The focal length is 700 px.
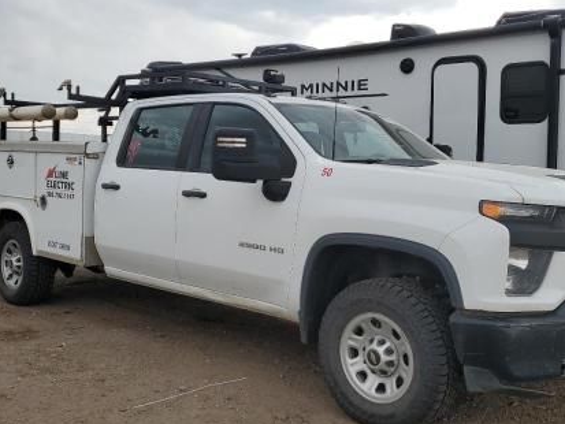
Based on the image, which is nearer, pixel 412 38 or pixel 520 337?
pixel 520 337

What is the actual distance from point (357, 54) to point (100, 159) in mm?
3762

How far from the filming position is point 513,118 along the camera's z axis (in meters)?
7.23

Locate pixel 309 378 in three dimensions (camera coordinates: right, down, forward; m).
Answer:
(0.19, 1.17, 4.93)

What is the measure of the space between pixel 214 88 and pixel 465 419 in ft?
10.9

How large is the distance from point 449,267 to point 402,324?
0.43 m

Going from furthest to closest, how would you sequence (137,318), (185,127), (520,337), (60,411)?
(137,318) → (185,127) → (60,411) → (520,337)

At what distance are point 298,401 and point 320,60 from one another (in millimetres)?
5430

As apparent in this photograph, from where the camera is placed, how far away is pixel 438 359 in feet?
12.0

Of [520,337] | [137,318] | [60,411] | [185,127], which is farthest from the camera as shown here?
[137,318]

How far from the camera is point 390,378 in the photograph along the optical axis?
13.0 feet

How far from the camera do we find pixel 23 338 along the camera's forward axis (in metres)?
5.82

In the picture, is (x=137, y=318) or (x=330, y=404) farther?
(x=137, y=318)

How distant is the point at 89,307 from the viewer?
7.00 metres

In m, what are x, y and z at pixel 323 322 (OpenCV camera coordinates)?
(0.25, 0.66, 4.20)

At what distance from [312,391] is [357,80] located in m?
4.84

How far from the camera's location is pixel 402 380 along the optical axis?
3.90 m

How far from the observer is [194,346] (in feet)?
18.5

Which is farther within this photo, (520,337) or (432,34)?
(432,34)

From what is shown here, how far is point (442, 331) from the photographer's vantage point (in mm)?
3733

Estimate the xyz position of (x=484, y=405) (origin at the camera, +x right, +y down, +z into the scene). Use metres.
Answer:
(1.29, 1.24, 4.43)

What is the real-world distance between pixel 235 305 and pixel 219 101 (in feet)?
4.91

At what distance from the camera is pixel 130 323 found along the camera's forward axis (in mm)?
6390
